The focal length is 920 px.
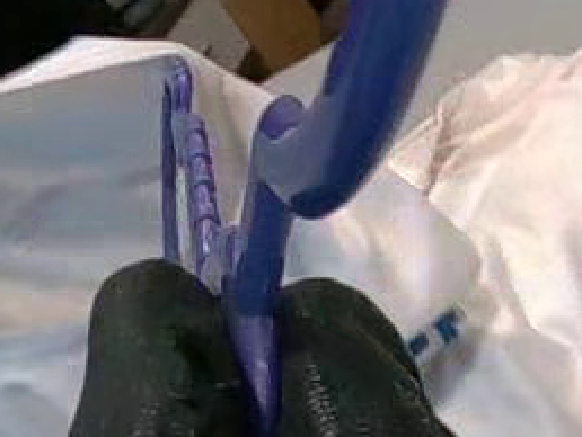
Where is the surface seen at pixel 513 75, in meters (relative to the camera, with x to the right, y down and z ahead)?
(0.103, -0.067, 0.442)

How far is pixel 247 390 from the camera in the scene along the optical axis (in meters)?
0.08

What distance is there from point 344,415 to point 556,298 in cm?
25.9

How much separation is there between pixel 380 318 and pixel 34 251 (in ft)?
0.67

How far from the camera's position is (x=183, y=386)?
69 millimetres

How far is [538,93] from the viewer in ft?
1.37

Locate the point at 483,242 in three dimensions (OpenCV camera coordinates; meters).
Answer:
(0.068, 0.009, 0.334)

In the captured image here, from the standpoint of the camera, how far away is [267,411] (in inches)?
2.95

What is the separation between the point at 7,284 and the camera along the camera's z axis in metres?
0.28

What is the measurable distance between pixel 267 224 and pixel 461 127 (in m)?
0.36

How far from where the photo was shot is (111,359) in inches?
2.86

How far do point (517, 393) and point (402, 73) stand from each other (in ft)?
0.81

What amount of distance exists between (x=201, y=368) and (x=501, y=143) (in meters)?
0.34

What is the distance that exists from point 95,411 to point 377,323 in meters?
0.03

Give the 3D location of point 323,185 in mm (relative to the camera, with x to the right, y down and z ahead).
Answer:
(2, -2, 64)

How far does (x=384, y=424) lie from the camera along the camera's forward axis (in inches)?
2.67

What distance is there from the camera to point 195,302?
0.08 meters

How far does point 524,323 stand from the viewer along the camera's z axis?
30.7cm
